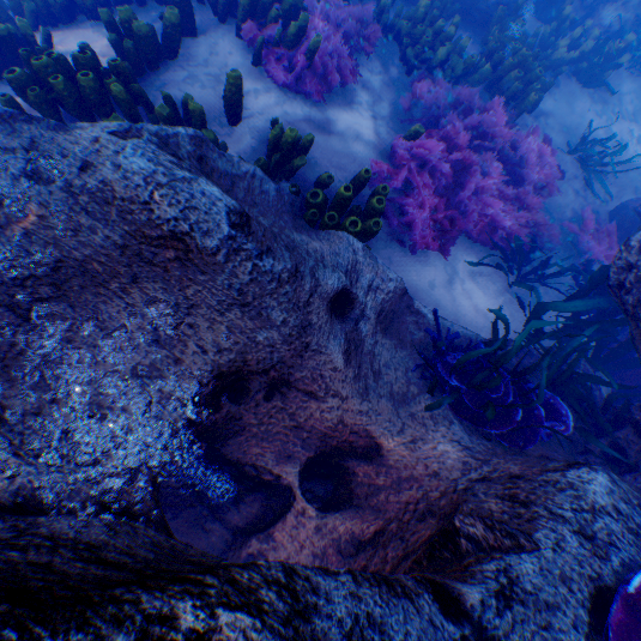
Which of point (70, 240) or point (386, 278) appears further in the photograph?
point (386, 278)

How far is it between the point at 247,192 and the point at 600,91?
8338 mm

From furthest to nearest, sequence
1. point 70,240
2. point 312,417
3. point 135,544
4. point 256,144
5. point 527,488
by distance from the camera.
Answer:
point 256,144 → point 312,417 → point 527,488 → point 70,240 → point 135,544

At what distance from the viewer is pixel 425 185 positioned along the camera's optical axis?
4.55 meters

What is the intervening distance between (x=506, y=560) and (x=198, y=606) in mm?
1602

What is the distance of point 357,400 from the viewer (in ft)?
10.6

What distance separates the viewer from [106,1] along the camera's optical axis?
5.14 meters

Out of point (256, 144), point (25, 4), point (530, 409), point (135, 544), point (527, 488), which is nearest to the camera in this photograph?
point (135, 544)

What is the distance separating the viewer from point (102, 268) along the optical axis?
2327mm

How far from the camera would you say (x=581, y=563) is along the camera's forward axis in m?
2.05

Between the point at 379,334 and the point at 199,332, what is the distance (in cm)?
174

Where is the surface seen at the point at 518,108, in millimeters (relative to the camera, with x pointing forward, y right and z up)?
(6051, 3336, 3578)

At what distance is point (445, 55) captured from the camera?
559cm

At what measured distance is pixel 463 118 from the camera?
566cm

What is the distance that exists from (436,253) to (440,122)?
1.96m

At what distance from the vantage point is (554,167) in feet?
19.7

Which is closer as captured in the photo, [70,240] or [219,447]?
[70,240]

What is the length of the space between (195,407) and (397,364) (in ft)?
6.29

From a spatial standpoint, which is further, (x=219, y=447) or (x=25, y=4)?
(x=25, y=4)

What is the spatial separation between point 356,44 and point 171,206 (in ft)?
16.7

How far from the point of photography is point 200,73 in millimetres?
4557

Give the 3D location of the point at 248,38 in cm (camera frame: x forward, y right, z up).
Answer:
(474, -91, 360)

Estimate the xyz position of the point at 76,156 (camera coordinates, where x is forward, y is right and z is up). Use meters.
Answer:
(2.21, -1.38, 0.94)
